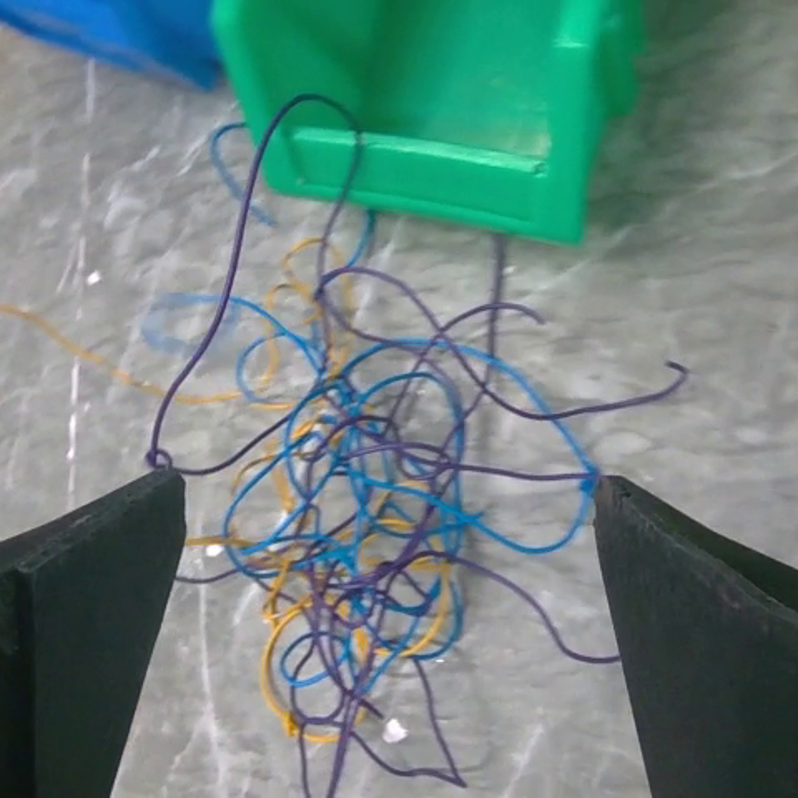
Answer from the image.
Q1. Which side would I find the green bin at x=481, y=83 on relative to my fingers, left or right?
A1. Right.

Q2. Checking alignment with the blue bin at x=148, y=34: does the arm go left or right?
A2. Left.

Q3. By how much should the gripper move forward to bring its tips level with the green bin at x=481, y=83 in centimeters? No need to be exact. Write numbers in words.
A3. Eighteen centimetres.

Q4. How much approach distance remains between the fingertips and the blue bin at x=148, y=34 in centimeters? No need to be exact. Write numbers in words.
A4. Eighteen centimetres.

